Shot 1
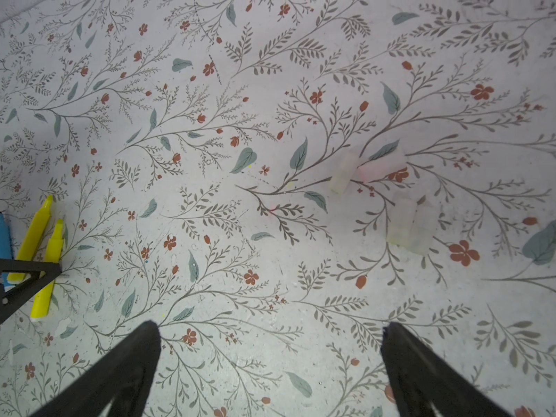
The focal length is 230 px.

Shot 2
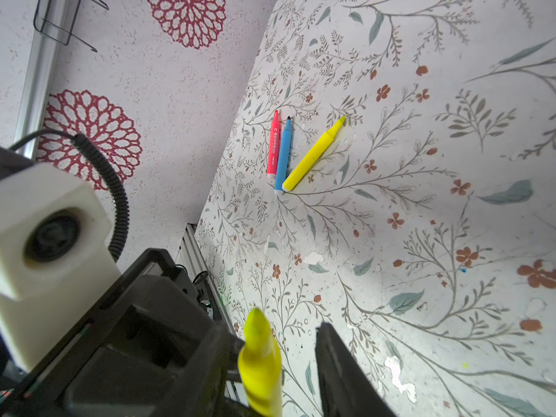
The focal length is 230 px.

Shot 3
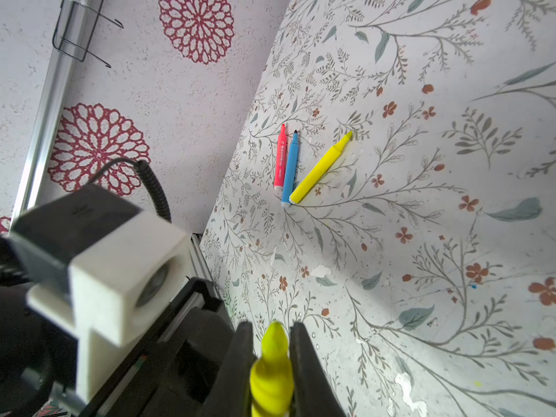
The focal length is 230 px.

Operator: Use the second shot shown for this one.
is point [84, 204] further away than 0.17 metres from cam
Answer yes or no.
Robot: no
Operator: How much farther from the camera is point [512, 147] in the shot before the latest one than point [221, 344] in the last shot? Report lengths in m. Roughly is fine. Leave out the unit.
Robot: 0.04
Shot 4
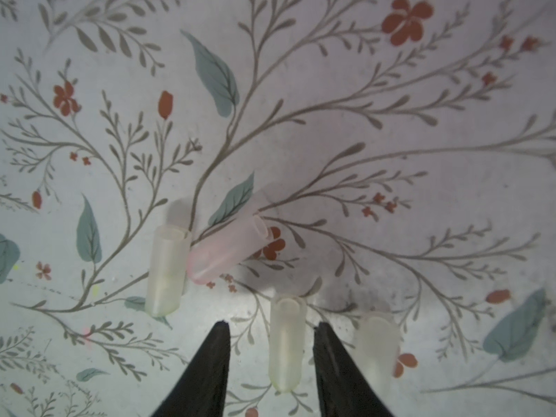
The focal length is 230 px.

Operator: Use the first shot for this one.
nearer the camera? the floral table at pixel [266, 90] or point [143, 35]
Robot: floral table at pixel [266, 90]
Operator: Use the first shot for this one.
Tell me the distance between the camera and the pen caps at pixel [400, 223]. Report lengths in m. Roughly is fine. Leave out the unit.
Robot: 0.20
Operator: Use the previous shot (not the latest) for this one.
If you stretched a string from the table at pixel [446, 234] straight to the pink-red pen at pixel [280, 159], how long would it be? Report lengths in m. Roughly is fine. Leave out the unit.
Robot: 0.26
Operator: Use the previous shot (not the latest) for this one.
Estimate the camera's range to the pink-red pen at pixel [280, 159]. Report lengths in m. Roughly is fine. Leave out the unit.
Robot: 0.40
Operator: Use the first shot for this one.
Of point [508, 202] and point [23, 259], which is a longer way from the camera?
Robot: point [23, 259]
